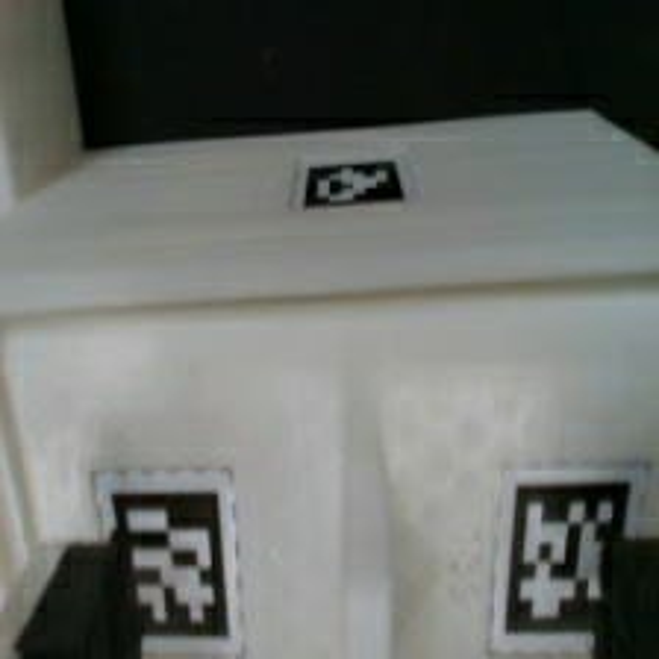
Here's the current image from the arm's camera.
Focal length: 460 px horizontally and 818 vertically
How far is pixel column 322, row 533 from pixel column 610, row 404 (cm)? Round it.
5
Out of pixel column 322, row 533 and pixel column 69, row 130, which one is the farther away?
pixel column 69, row 130
What's the camera's distance to pixel column 463, row 213 (cm)? Round it.
8
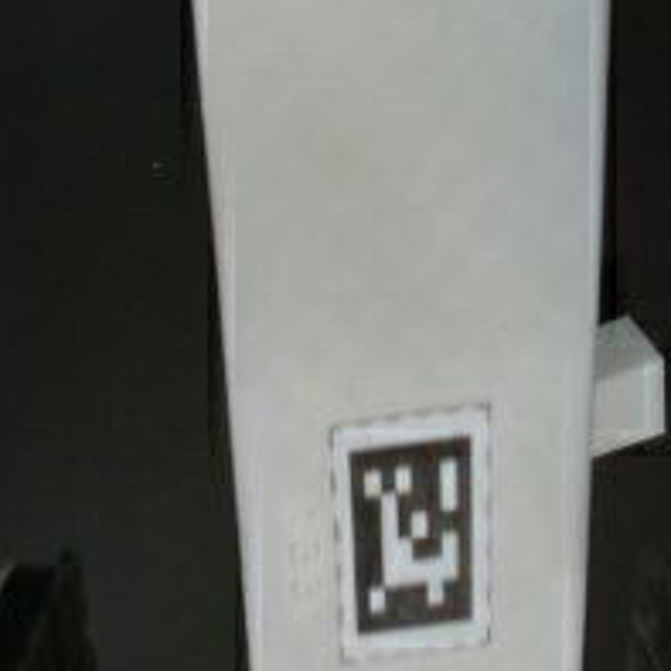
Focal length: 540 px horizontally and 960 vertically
How far is pixel column 107, row 315 from pixel column 212, row 114 (cm)? Round it.
21
Out of pixel column 137, row 90 and pixel column 403, row 274, which one is the farther away?
pixel column 137, row 90
What's the camera's distance to pixel column 212, row 114 (cm)? Round it.
7
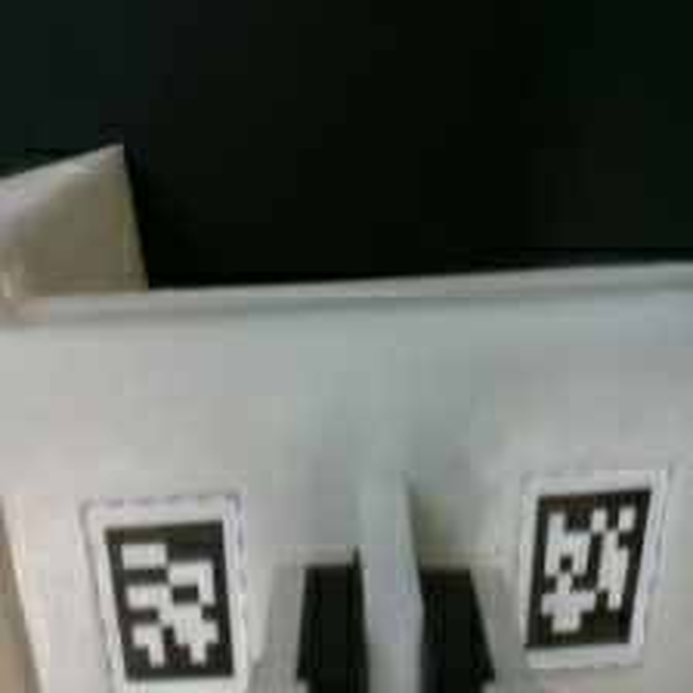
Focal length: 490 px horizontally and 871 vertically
How far is pixel column 165, row 267 from pixel column 249, row 85 (cm)? Round it.
4
Out of pixel column 499, row 515 and pixel column 146, row 221, which one is the farther away?
pixel column 146, row 221
What's the camera's distance to pixel column 249, row 85 (cm)? Round it.
13
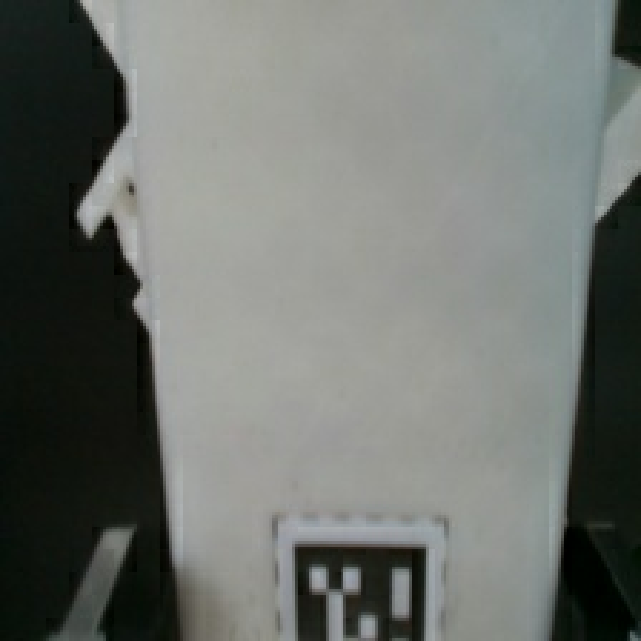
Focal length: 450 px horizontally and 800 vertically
How far is pixel column 7, row 605 from pixel column 10, row 221 (cm)? Round it.
13
Out of pixel column 10, row 221 and pixel column 7, row 605, which one is the farther away?
pixel column 7, row 605
What's the camera's distance to pixel column 10, row 519 (cm)? Round it.
23
